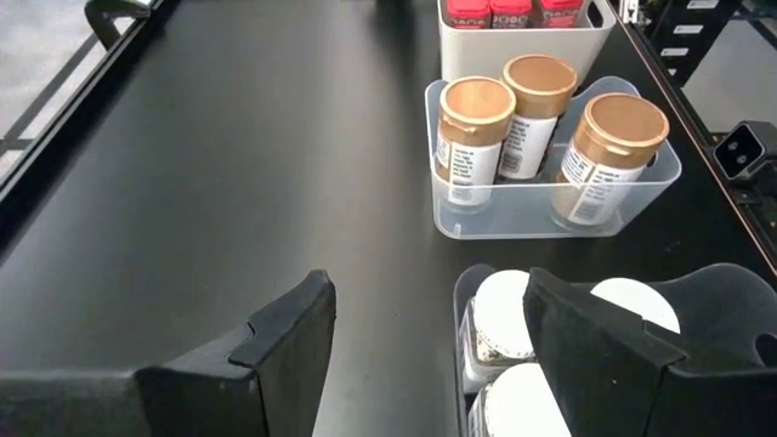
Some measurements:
With the origin at the round white cap located at (629, 293) and x increasing to the right in the image, is the red-capped jar located at (468, 18)'s x coordinate positive or negative?
Answer:
negative
Towing the round white cap located at (629, 293) and the red-capped jar located at (468, 18) away from the lens together, is the round white cap located at (629, 293) the trailing one?
Answer:
yes
Would the round white cap located at (629, 293) have to shift right in the image to move horizontally toward the tan-lid jar located at (476, 97)?
Answer:
no
Suppose we store range-from-camera for the tan-lid jar located at (476, 97) and the round white cap located at (629, 293). Which gets the maximum of the two ranges, the round white cap located at (629, 293) or the tan-lid jar located at (476, 97)?
Answer:
the tan-lid jar
Towing the red-capped jar located at (468, 18) and the tan-lid jar located at (476, 97) away from the lens together, is the tan-lid jar located at (476, 97) the trailing one?
Answer:
yes
